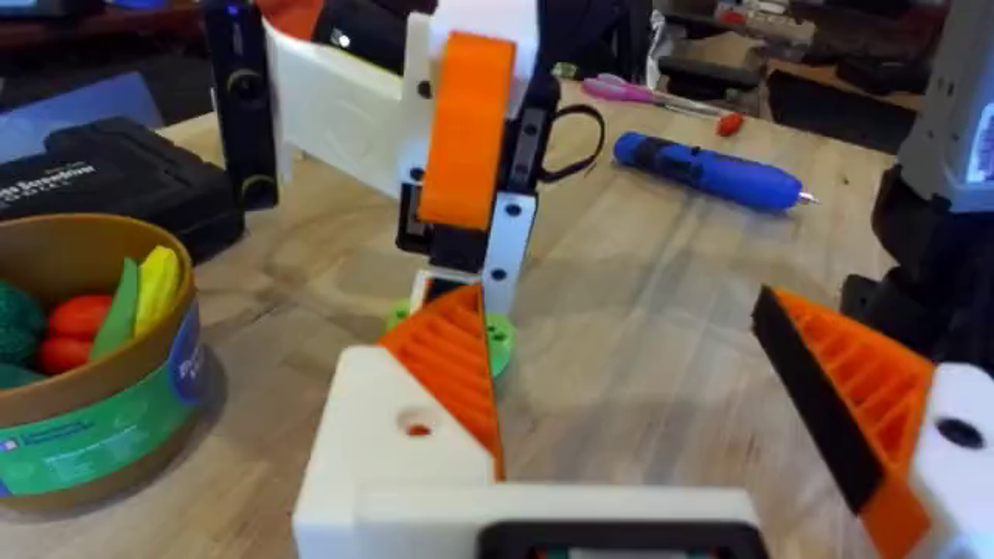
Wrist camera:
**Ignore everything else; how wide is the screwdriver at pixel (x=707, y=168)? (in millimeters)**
46

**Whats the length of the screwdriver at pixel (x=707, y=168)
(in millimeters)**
226

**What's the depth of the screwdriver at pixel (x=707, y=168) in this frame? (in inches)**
24.2

